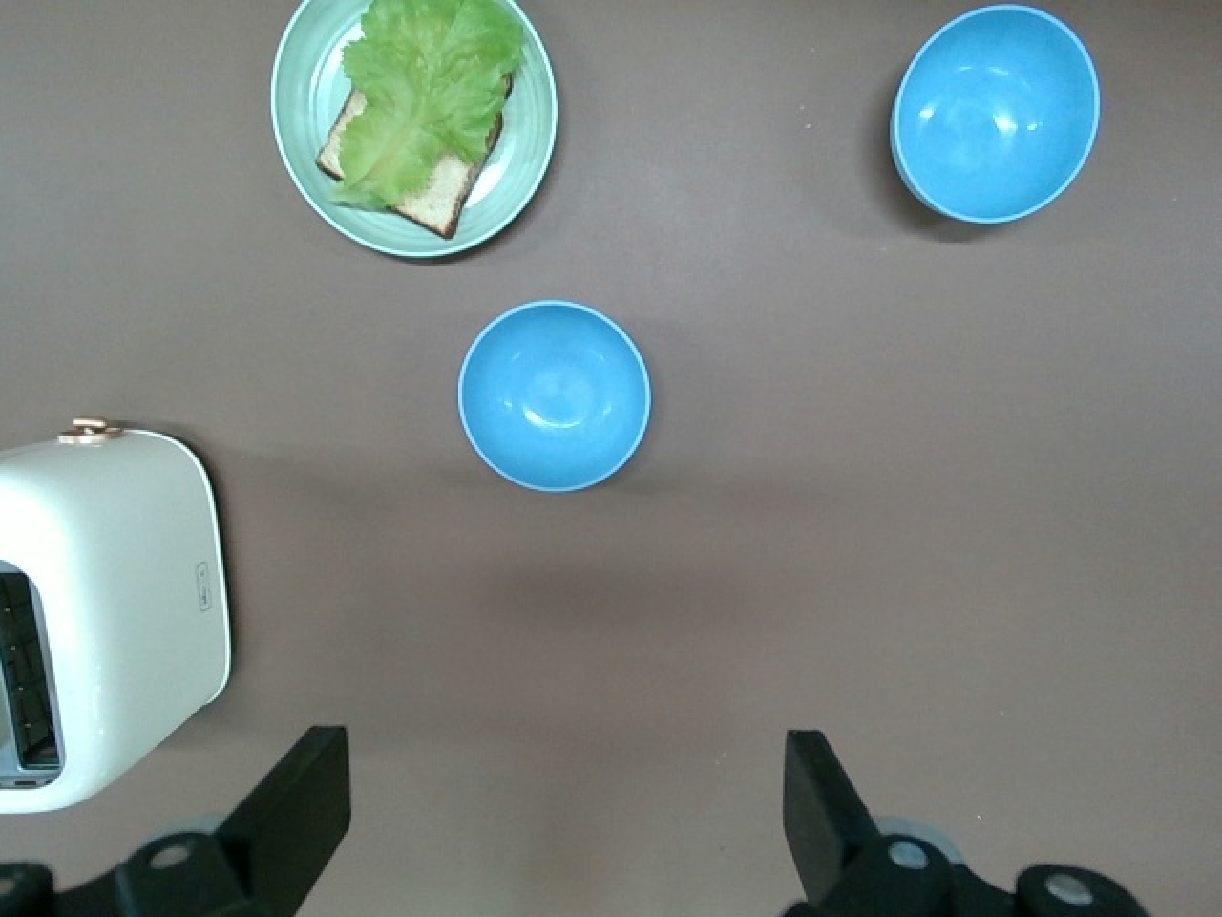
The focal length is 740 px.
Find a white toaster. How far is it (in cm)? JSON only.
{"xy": [111, 574], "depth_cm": 46.3}
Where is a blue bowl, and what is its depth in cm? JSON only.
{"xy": [995, 119], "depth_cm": 52.2}
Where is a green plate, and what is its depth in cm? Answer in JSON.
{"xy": [312, 86], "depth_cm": 52.2}
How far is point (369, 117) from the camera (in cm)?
50.1
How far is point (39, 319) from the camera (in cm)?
56.7
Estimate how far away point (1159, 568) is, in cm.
58.7
